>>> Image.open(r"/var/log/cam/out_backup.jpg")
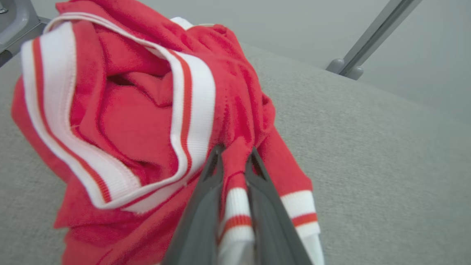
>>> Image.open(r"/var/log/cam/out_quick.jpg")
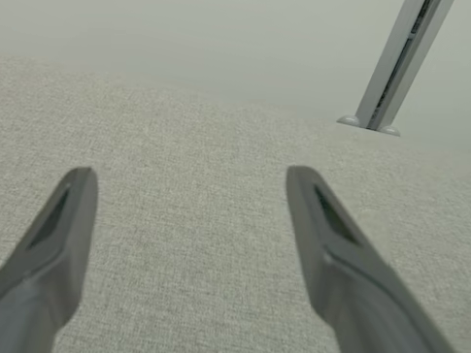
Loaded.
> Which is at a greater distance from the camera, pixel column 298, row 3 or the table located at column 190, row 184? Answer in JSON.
{"estimate": "pixel column 298, row 3"}
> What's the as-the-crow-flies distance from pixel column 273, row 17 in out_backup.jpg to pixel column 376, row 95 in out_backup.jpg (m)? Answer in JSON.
{"estimate_m": 0.340}
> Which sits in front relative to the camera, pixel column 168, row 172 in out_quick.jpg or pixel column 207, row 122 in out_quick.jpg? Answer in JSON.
{"estimate": "pixel column 168, row 172 in out_quick.jpg"}
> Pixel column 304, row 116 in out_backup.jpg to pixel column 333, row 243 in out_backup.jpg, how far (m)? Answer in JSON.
{"estimate_m": 0.130}
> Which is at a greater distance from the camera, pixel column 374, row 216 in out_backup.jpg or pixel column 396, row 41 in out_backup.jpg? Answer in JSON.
{"estimate": "pixel column 396, row 41 in out_backup.jpg"}
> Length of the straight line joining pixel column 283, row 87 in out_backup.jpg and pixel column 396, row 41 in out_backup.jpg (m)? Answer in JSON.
{"estimate_m": 0.517}
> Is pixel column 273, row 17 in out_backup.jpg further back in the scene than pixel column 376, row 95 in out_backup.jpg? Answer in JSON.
{"estimate": true}
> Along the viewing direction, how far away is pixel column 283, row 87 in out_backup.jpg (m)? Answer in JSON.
{"estimate_m": 0.251}
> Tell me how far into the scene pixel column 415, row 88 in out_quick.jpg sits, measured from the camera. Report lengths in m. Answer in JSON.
{"estimate_m": 0.826}
